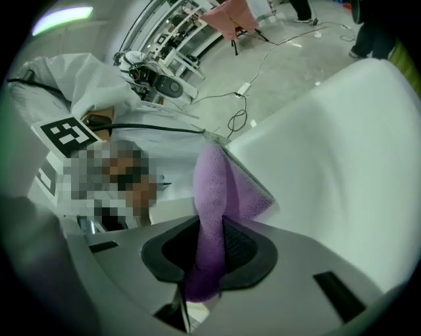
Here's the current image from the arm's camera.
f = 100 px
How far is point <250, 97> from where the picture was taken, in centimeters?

101.0 cm from the camera.

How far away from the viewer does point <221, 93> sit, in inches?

About 51.4 in.

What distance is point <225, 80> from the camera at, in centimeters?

Maybe 127.8 cm.

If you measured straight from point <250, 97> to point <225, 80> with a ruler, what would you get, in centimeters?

It's about 64.1 cm.

